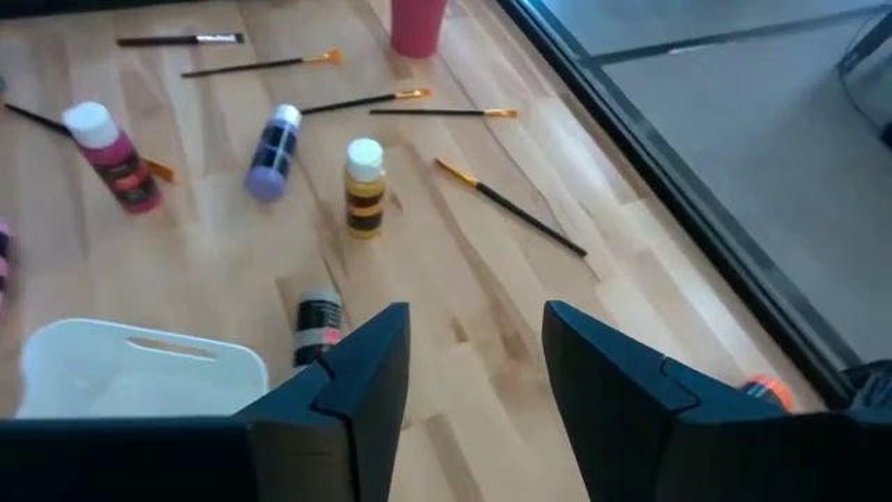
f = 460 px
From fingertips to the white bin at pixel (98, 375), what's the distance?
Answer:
33.0 cm.
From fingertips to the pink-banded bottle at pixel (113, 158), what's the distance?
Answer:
36.3 cm.
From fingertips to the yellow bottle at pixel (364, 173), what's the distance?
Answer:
25.7 cm.
